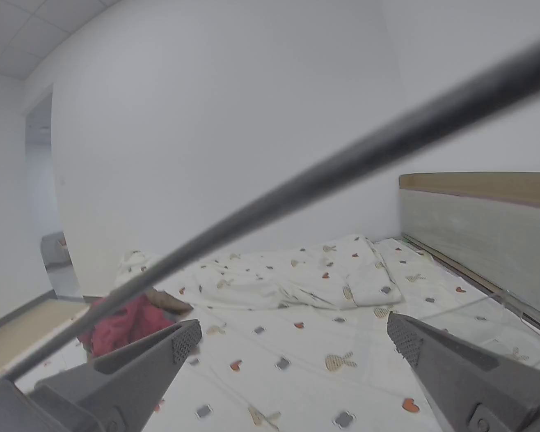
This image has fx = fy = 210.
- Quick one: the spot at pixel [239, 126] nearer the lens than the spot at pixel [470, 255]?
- no
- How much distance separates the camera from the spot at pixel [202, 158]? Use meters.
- approx. 1.36 meters
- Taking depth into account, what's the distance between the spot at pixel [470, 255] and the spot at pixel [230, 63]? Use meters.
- approx. 1.72 meters
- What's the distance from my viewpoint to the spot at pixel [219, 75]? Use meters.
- approx. 1.27 meters
